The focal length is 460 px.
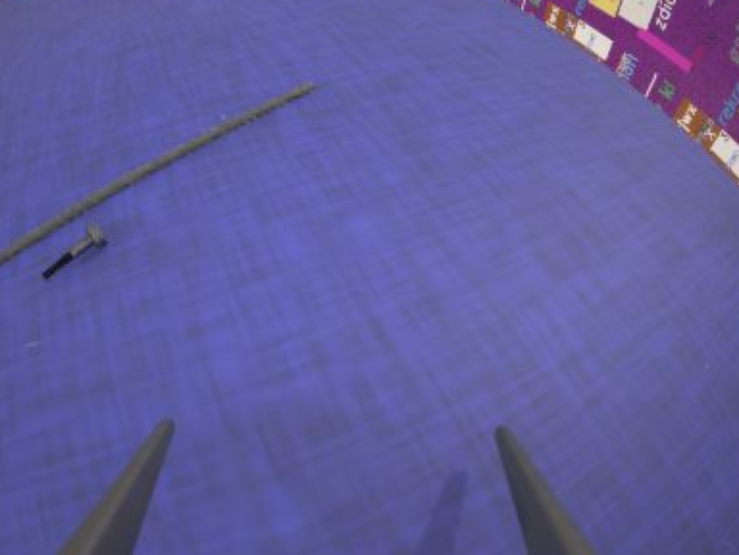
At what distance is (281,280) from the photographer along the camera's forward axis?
14.0 cm

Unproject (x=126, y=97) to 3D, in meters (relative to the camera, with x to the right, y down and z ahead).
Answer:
(-0.123, -0.093, 0.197)

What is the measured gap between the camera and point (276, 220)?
0.154 m

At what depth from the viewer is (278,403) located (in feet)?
0.385

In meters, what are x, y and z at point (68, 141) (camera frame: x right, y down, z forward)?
(-0.141, -0.065, 0.176)

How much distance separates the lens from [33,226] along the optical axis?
0.476ft

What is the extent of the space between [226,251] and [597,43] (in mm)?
500

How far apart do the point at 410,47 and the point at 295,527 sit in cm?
24.3

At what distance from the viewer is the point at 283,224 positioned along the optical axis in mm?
154

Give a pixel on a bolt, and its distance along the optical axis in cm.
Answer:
[79,249], 13.4 cm

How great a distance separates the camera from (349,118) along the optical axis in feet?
0.630

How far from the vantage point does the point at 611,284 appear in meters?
0.151

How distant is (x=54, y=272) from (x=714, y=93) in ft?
1.702

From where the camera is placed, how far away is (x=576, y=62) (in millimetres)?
255
